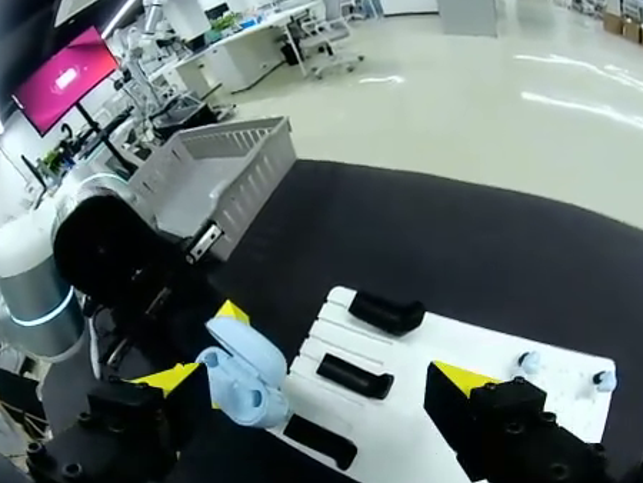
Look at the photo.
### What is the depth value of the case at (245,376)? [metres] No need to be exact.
0.13 m

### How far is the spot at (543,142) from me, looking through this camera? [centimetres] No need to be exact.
136 cm

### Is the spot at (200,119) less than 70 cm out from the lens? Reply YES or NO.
NO

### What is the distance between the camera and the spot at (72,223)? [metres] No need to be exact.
0.14 m

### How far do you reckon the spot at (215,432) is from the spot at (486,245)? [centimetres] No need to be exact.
34 cm

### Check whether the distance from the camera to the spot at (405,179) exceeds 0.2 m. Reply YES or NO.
YES

